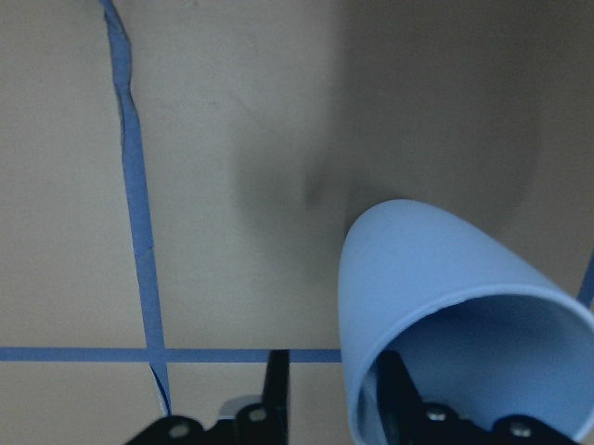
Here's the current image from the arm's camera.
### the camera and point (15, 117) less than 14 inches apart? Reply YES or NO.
YES.

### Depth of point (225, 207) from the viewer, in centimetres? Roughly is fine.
21

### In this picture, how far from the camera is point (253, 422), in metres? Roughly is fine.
0.11

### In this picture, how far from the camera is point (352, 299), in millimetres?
158

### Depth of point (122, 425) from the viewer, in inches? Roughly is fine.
10

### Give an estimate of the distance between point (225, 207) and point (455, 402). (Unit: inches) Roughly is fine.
5

